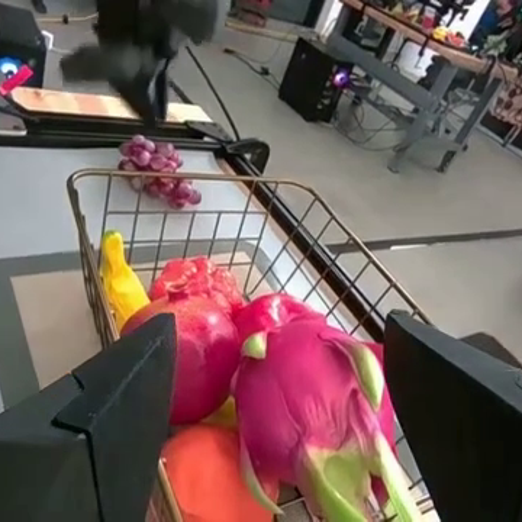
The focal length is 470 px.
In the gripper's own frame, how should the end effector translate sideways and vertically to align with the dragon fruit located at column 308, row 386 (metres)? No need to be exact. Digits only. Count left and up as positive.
(-0.02, -0.08)
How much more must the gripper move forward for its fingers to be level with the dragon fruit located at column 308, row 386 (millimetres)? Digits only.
97
